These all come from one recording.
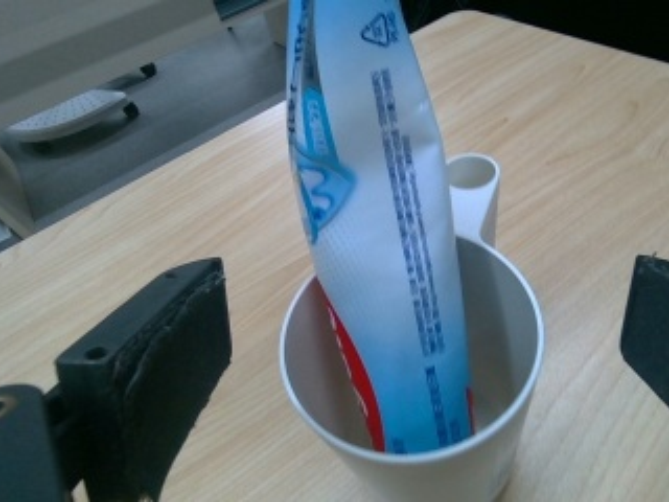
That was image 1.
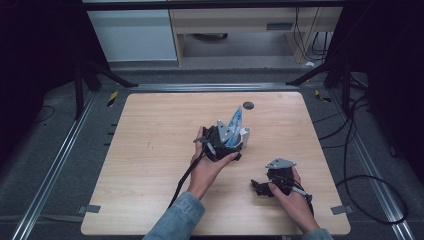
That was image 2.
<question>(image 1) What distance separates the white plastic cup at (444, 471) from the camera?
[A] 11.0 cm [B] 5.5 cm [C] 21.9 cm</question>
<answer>A</answer>
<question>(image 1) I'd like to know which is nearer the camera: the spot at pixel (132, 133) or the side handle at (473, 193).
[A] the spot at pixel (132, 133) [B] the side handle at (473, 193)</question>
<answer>B</answer>
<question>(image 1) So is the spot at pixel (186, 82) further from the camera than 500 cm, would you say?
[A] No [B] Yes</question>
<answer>A</answer>
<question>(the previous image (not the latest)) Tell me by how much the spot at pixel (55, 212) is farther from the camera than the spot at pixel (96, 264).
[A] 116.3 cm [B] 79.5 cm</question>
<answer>A</answer>
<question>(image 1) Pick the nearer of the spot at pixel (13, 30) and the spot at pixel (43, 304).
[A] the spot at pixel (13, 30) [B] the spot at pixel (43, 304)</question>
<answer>B</answer>
